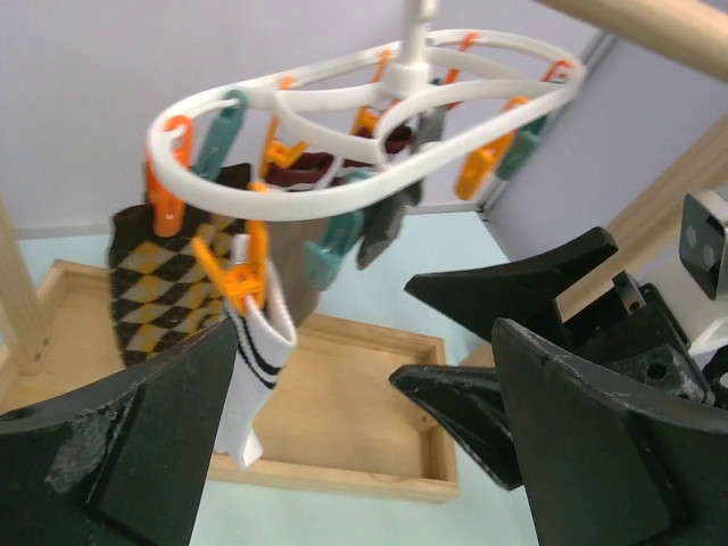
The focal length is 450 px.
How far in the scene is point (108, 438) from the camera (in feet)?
0.255

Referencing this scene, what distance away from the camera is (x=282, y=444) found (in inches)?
22.80

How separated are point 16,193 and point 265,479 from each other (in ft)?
1.707

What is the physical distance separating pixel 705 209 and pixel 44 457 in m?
0.246

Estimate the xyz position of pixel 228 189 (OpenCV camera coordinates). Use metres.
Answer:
(-0.056, -0.035, 0.176)

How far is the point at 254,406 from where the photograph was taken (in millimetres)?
262

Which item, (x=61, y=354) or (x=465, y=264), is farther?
(x=465, y=264)

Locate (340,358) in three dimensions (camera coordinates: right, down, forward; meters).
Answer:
(-0.042, 0.127, 0.687)

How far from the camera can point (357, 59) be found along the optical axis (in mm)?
298

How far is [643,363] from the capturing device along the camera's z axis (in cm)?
18.4

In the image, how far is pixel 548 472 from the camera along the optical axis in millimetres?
104

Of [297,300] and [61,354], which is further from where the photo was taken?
[61,354]

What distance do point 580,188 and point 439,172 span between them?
28.6cm

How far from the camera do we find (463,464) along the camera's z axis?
65.3cm

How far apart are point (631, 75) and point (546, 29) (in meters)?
0.179

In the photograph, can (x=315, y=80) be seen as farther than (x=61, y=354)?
No

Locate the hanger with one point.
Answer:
(296, 208)

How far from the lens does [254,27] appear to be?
56.0 centimetres
